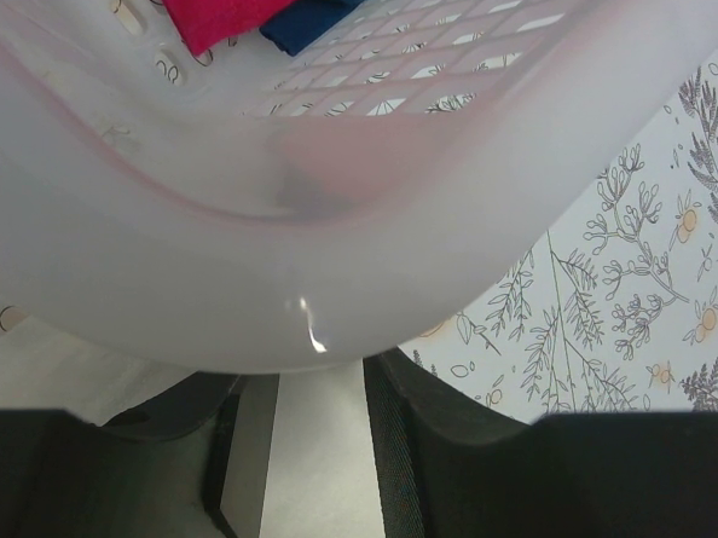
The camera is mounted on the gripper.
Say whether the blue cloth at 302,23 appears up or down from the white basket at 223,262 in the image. up
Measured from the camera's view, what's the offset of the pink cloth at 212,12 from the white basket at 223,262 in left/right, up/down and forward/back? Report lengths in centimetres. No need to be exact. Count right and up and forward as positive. -2, 7, 8
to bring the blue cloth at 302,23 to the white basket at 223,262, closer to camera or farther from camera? closer
